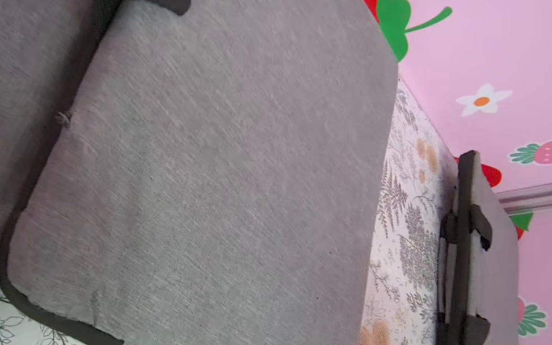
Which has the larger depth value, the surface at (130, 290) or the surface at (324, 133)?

the surface at (324, 133)

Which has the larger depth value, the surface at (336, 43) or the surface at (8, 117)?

the surface at (336, 43)

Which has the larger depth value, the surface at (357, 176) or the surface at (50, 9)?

the surface at (357, 176)

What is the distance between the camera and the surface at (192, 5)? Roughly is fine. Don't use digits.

twenty-two centimetres

